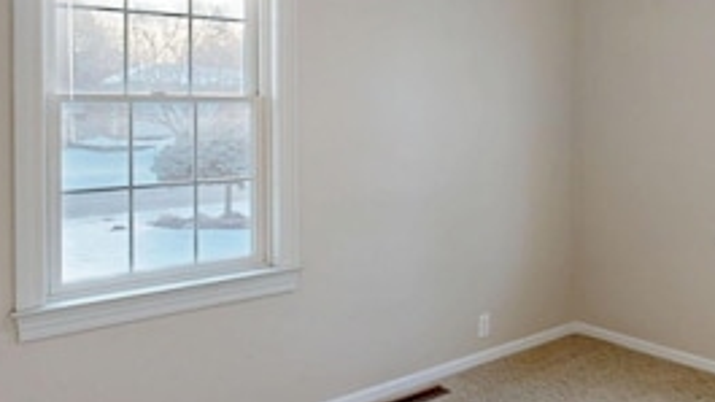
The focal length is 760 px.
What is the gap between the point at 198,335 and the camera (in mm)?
3242

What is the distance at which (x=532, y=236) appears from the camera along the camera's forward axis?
434 cm

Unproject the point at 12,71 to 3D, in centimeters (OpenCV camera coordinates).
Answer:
(-113, -45, 273)

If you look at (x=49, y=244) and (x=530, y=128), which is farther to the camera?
(x=530, y=128)

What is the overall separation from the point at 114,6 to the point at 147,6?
4.7 inches

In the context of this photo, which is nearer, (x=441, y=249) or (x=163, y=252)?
(x=163, y=252)

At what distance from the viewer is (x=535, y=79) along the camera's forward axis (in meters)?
4.24

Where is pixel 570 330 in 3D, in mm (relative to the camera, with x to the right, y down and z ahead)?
(1295, 770, 4550)

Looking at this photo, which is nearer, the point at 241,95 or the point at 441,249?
the point at 241,95

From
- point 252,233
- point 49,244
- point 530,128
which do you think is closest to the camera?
point 49,244

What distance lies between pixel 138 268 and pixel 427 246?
1401 millimetres

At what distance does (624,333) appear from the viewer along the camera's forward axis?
4301 millimetres

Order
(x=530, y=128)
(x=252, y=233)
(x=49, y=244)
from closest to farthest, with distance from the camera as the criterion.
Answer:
(x=49, y=244) < (x=252, y=233) < (x=530, y=128)

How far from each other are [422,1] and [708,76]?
1523mm

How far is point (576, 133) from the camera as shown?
4.44 metres

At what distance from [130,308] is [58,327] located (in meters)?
0.25

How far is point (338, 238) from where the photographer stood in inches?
141

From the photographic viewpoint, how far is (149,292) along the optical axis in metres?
3.10

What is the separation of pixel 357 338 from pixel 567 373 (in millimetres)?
1132

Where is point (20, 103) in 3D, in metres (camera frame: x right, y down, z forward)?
(-1.11, -0.34, 2.76)

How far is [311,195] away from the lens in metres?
3.49

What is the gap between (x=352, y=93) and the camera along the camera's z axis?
354 centimetres

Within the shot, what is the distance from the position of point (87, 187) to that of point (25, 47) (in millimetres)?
556
